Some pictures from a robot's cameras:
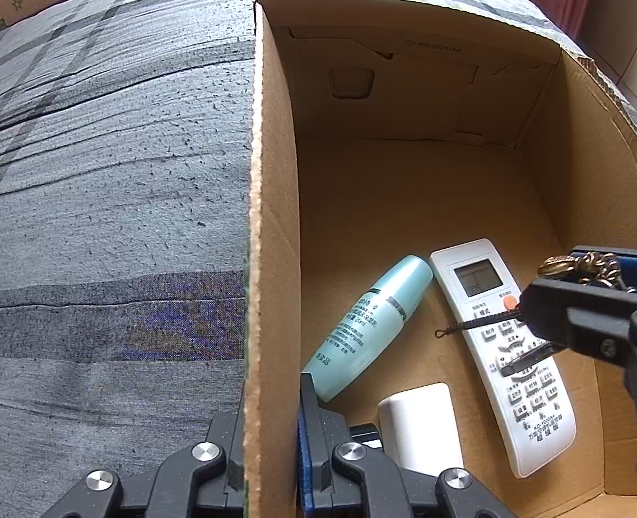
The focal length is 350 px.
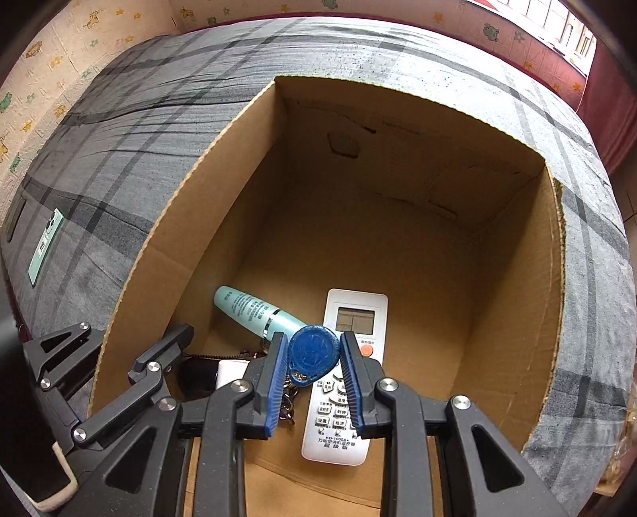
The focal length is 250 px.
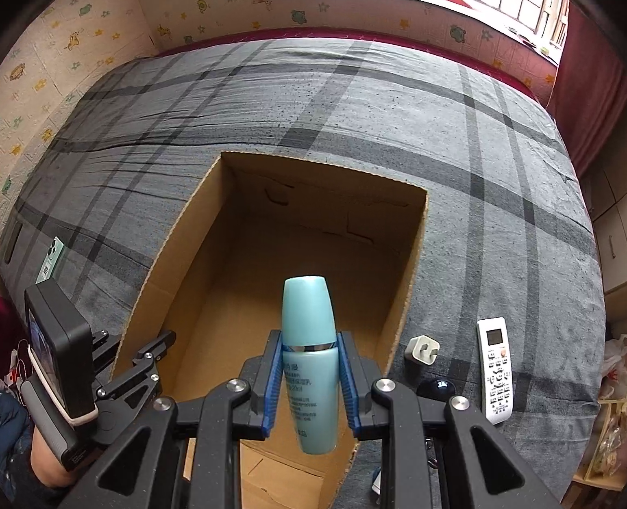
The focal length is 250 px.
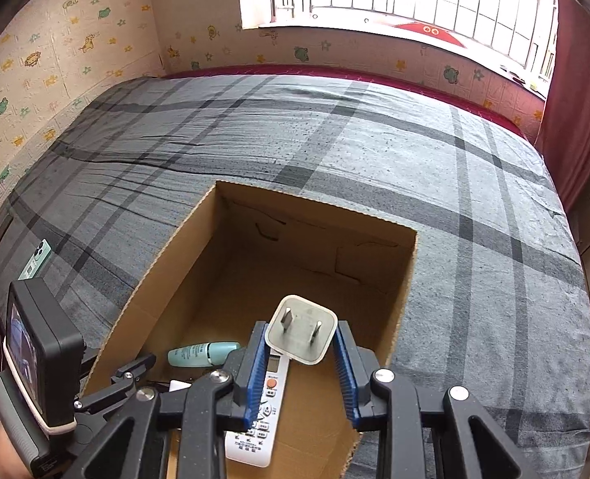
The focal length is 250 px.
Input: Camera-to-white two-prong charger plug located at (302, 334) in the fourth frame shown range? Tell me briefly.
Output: Maybe 100 mm.
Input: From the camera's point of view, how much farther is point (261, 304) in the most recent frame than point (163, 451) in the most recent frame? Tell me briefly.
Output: Close to 245 mm.
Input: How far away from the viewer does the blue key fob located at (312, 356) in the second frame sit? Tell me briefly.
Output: Roughly 113 mm.
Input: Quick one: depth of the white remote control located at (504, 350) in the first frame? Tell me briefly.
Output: I'd estimate 159 mm.
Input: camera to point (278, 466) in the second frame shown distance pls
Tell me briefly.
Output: Approximately 160 mm.
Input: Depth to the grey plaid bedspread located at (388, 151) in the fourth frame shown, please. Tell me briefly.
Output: Somewhere near 481 mm.
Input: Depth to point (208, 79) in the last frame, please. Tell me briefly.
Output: The depth is 847 mm.
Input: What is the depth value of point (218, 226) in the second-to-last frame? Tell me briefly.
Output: 277 mm from the camera.
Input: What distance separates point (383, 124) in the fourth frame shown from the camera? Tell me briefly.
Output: Roughly 547 mm.
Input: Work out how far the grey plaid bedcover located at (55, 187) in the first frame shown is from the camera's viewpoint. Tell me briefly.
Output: Close to 230 mm.
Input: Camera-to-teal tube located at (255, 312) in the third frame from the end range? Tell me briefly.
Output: 177 mm or so.
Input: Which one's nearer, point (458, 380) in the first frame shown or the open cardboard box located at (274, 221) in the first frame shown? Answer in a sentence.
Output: The closer one is the open cardboard box located at (274, 221) in the first frame shown.
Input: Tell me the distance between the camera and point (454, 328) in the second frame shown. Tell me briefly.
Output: It's roughly 181 mm from the lens.
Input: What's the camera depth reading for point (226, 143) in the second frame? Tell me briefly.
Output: About 132 mm from the camera.
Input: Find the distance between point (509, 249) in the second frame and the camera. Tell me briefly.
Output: I'd say 146 mm.
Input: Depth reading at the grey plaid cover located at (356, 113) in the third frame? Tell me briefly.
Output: Its depth is about 422 mm.
